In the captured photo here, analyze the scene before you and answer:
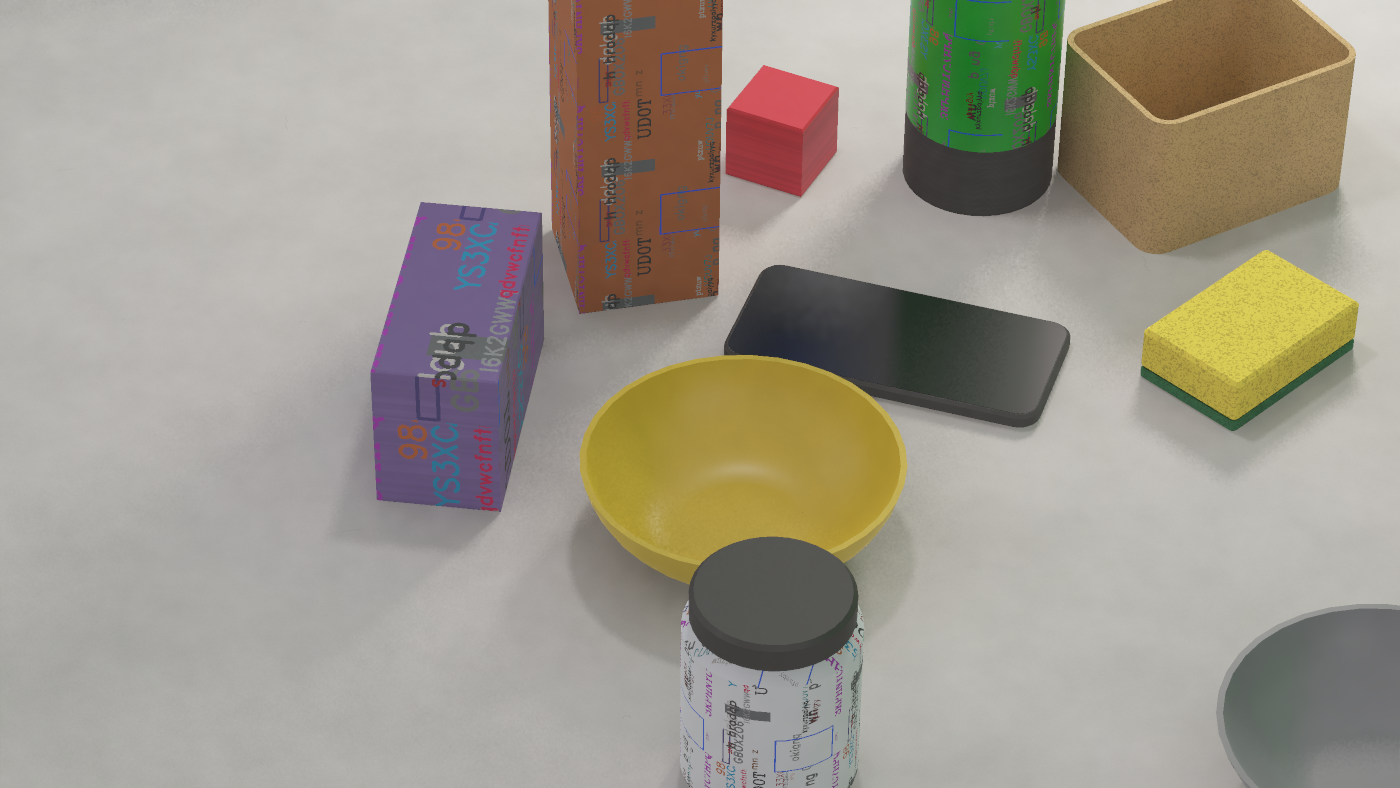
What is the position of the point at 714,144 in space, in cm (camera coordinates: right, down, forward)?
(0.7, -11.9, 211.1)

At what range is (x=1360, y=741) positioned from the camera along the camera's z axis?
1.932 metres

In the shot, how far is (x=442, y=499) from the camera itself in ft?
6.717

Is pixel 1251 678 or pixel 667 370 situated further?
pixel 667 370

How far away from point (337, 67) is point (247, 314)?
207mm

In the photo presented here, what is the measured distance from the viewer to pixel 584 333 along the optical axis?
84.59 inches

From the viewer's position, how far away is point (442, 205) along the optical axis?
209.7cm

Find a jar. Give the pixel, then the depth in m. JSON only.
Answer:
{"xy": [771, 668], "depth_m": 1.834}

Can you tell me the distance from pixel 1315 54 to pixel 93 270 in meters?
0.619

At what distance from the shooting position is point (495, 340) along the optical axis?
2.020 metres

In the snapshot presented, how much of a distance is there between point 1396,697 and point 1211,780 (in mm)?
96

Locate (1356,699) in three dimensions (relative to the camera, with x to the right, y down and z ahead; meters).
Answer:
(0.289, 0.134, 1.947)

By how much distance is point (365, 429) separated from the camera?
209.2 cm

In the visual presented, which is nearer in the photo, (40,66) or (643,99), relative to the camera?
(643,99)

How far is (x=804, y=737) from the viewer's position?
1.859 m

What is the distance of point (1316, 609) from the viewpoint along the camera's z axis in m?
2.003

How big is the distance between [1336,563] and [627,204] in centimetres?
37.9

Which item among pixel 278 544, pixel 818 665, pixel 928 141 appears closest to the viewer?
pixel 818 665

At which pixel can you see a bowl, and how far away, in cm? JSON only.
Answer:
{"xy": [740, 460], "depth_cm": 206.8}
